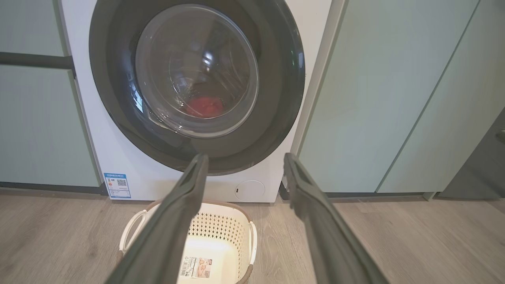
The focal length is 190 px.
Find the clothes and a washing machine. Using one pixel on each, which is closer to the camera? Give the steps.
Clothes: at (204, 106), depth ≈ 55.9 cm
Washing machine: at (138, 177), depth ≈ 63.6 cm
Comparison: 55.9 < 63.6
Answer: clothes
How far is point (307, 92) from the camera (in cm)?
55.9
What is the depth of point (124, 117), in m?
0.506
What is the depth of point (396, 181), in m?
0.822
